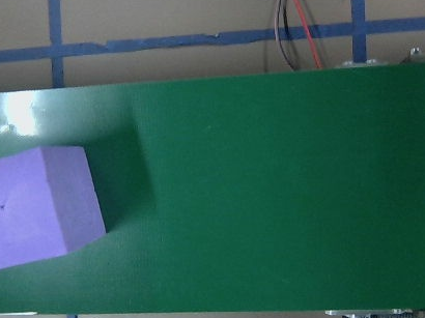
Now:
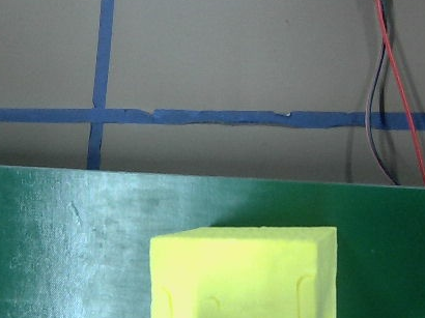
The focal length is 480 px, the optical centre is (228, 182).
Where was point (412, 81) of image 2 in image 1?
[305, 1]
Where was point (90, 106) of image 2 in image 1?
[49, 43]
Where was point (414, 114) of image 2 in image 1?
[309, 26]
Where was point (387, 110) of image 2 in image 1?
[289, 25]
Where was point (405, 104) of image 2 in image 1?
[302, 19]
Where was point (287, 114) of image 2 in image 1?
[216, 35]
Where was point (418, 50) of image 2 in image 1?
out of view
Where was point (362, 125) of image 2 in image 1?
[273, 38]
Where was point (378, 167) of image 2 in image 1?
[288, 68]
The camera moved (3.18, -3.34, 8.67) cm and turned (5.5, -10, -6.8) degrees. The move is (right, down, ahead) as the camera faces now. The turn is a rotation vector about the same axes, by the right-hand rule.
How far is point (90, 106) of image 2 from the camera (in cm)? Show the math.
Match in image 1: (49, 43)
Lens distortion: small
With the camera's turn undone = (49, 43) rotated by (-5.5, 10, 6.8) degrees = (156, 83)
Disparity in x = 156 - 90 = 66 px
Pixels from centre = 156 - 228 = -72 px
Depth = (focal length · move right - pixels from centre · move ahead) / disparity = (480 · 3.18 - (-72) · 8.67) / 66 = (1526.4 - (-624.24)) / 66 = 2150.64 / 66 = 32.6 cm
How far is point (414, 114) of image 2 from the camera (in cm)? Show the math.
Match in image 1: (309, 26)
Lens distortion: small
With the camera's turn undone = (309, 26) rotated by (-5.5, 10, 6.8) degrees = (411, 85)
Disparity in y = 85 - 114 = -29 px
Pixels from centre = 85 - 182 = -97 px
Depth = (focal length · move down - pixels from centre · move ahead) / disparity = (480 · (-3.34) - (-97) · 8.67) / (-29) = (-1603.2 - (-840.99)) / (-29) = -762.21 / (-29) = 26.3 cm
